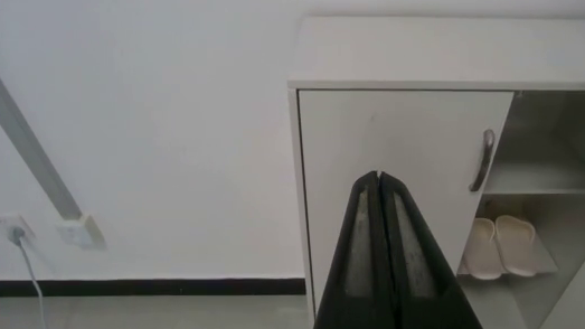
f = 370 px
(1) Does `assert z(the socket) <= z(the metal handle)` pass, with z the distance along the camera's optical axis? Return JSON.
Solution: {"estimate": "no"}
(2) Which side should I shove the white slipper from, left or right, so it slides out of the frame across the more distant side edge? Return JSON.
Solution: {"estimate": "right"}
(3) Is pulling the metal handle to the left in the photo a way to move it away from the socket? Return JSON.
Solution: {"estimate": "no"}
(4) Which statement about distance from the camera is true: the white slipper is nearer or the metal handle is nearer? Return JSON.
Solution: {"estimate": "the metal handle is nearer"}
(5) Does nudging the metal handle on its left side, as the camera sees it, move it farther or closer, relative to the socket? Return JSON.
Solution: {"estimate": "farther"}
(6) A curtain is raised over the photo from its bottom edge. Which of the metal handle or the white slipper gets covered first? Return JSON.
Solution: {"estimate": "the white slipper"}
